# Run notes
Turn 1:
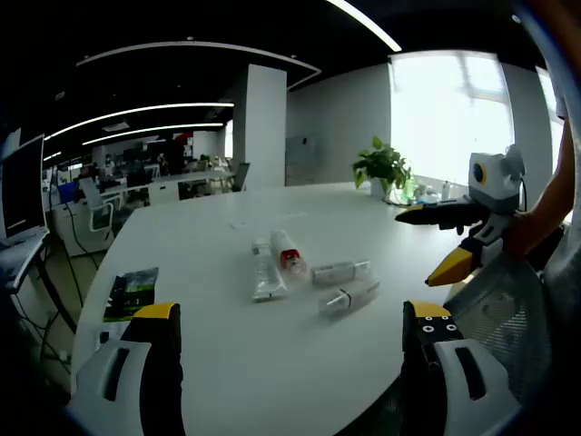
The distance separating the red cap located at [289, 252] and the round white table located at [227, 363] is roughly 24.6 centimetres.
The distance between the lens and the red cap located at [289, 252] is 38.4 centimetres.
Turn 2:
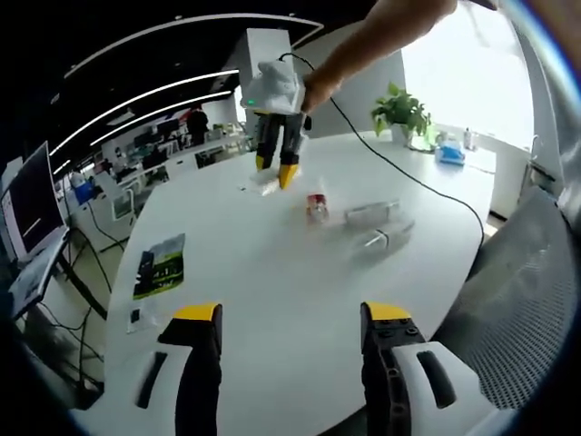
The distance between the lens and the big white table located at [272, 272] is 26.1 centimetres.
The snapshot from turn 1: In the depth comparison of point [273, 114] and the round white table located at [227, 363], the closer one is the round white table located at [227, 363].
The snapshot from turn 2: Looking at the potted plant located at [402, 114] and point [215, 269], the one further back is the potted plant located at [402, 114].
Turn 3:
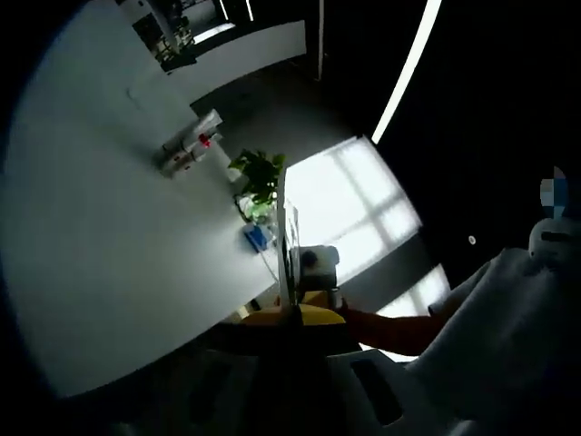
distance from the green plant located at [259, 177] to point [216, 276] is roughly 84.0 centimetres
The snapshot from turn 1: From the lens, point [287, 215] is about 73.0 centimetres away.
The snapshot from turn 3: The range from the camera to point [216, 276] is 41.6 centimetres.
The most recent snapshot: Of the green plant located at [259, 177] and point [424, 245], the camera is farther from point [424, 245].
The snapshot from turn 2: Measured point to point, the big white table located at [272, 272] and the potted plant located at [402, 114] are 105.7 centimetres apart.
